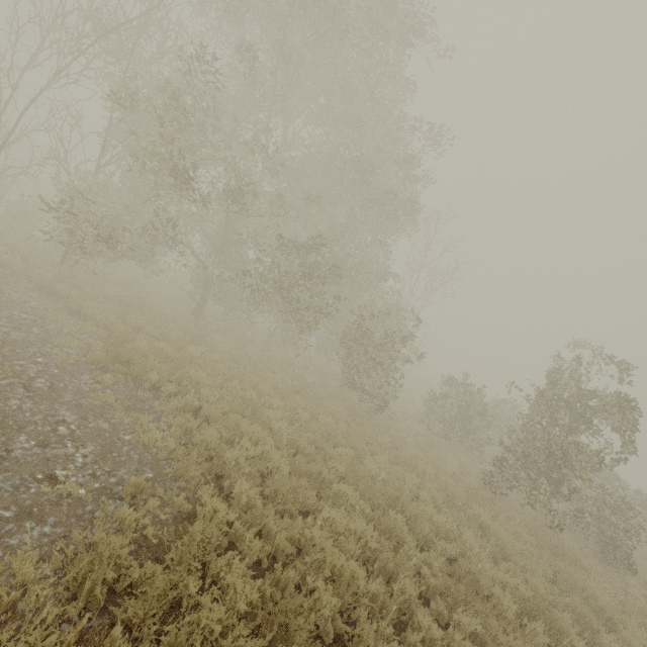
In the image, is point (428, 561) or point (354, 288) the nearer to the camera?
point (428, 561)

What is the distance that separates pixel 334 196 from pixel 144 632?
15897 mm

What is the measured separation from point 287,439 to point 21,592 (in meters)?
5.67

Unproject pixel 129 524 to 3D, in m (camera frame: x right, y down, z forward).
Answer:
(-2.62, 2.72, 4.38)

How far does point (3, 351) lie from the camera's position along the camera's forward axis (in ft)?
22.3

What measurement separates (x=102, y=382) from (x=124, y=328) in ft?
11.4

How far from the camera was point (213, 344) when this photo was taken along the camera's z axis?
12781 mm

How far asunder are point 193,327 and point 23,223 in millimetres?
11323

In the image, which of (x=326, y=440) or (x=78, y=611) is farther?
(x=326, y=440)

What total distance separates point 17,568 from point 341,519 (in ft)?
15.6

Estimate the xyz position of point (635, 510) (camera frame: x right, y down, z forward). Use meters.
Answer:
(11.03, 6.60, 11.45)

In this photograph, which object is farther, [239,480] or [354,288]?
[354,288]

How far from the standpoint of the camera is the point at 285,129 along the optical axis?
600 inches

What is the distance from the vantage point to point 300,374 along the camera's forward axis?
1496cm

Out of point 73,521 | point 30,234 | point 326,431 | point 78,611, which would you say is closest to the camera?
point 78,611

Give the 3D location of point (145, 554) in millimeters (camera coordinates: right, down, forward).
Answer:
(-2333, 3021, 4230)

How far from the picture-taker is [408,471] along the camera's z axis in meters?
10.3

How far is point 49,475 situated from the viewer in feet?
15.2

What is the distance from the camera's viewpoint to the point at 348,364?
13164 mm

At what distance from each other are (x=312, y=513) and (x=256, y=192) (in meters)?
9.72

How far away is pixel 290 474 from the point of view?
7.36 meters

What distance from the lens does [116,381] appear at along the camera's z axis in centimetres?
780

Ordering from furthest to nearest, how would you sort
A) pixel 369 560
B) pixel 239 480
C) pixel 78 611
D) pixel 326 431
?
pixel 326 431
pixel 369 560
pixel 239 480
pixel 78 611
